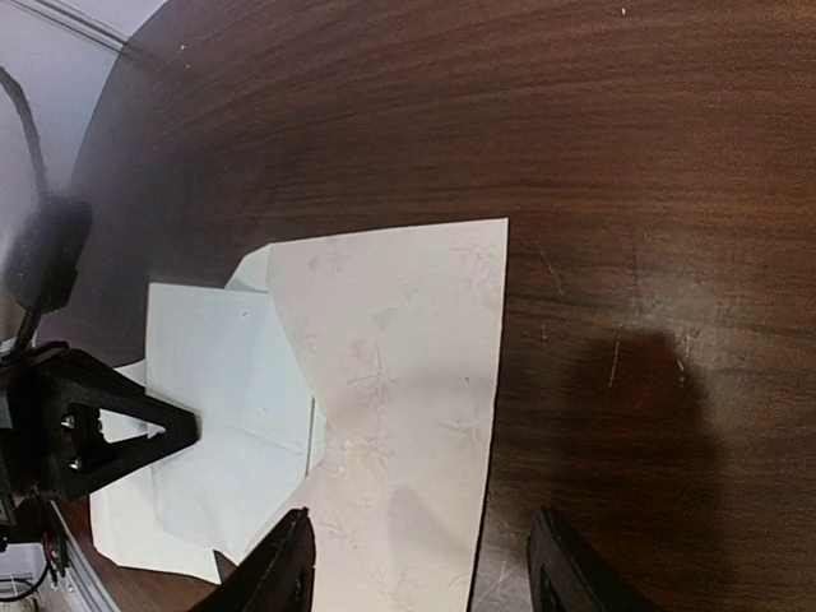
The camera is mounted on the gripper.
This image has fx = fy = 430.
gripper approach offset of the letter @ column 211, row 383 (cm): 9
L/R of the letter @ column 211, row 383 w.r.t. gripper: left
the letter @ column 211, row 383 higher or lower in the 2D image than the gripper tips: higher
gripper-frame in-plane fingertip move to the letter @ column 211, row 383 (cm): left: 10 and down: 2
